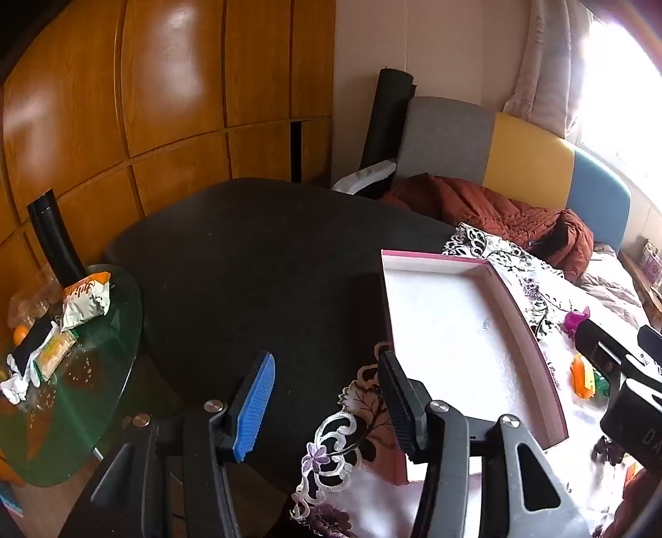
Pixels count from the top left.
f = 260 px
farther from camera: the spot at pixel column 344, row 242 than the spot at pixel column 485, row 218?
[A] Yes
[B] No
[B]
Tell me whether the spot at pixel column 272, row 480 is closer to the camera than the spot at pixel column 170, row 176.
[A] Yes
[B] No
[A]
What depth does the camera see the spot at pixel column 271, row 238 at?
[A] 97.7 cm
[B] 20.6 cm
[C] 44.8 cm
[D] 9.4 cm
[C]
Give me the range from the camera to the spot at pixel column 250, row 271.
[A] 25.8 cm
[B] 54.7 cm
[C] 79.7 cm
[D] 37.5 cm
[D]
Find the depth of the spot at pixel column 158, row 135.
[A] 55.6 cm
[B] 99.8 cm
[A]
